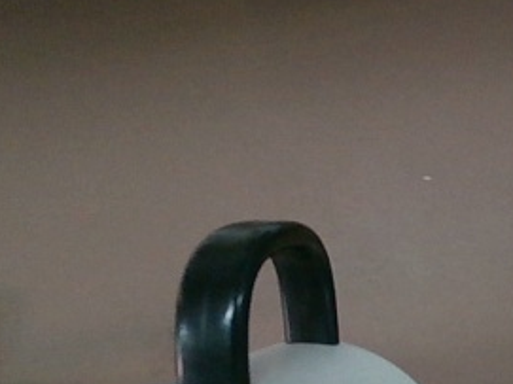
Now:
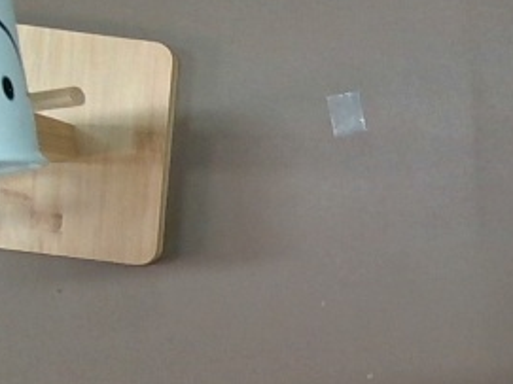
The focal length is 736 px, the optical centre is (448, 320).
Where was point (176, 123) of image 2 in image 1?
out of view
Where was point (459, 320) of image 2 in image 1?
out of view
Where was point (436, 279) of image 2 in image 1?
out of view
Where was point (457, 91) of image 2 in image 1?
[275, 317]
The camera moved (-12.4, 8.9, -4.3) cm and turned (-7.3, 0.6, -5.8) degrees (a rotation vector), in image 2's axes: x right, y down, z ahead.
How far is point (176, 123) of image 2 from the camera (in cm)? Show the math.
Same point in image 1: out of view, so can't triangulate
Depth by eye ≈ 53.1 cm
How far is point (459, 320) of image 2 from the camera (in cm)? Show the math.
Same point in image 1: out of view, so can't triangulate
Depth by eye ≈ 55.1 cm
